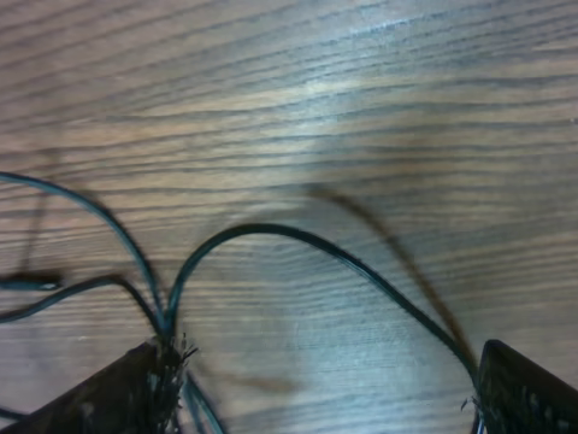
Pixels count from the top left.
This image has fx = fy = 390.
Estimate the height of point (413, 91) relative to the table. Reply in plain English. Relative to the table, the height of point (413, 91) is 0.0 cm.
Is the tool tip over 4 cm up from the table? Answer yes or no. yes
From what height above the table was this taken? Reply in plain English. The lens's height over the table is 17.8 cm.
